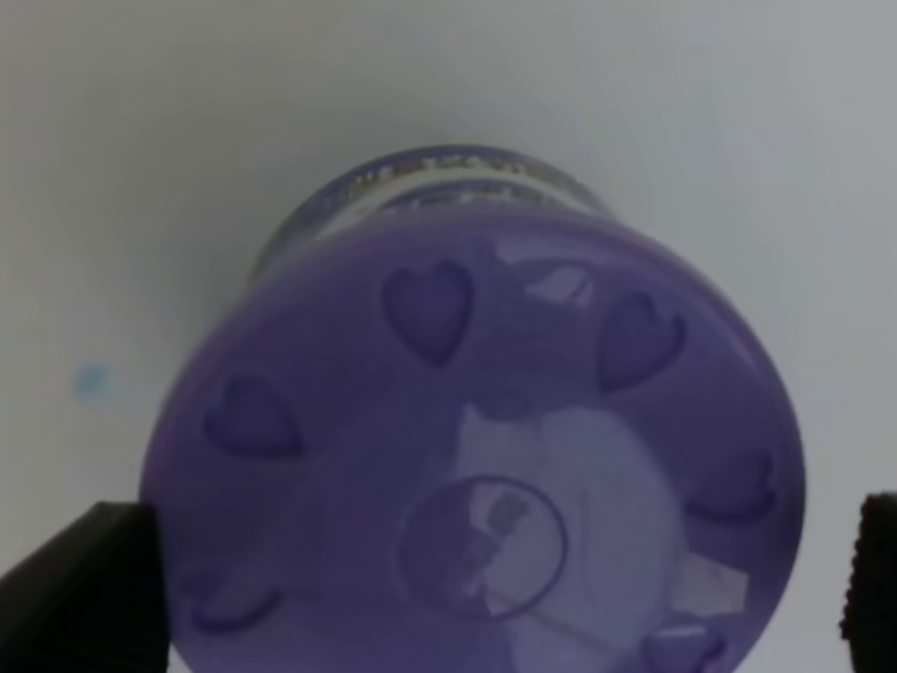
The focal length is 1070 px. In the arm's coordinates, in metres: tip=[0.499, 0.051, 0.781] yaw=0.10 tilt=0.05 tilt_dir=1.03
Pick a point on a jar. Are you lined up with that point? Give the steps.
Jar: pixel (480, 466)
Where the gripper would land: (499, 537)
Offset right in the image ≈ -0.002 m
Offset up in the image ≈ 0.015 m
Image right, in the arm's axes = (cos(yaw), sin(yaw)) = (cos(0.10), sin(0.10)) = (0.995, 0.100)
Image up, in the arm's axes = (-sin(yaw), cos(yaw)) = (-0.100, 0.995)
Move = offset right × image right + offset up × image up = -0.002 × (0.995, 0.100) + 0.015 × (-0.100, 0.995) = (-0.003, 0.015) m
Goal = tip + move = (0.499, 0.051) + (-0.003, 0.015) = (0.496, 0.066) m
Distance to move = √((-0.003)² + 0.015²) = 0.015 m
Lined up (within 0.02 m)? 0.015 < 0.02, so yes
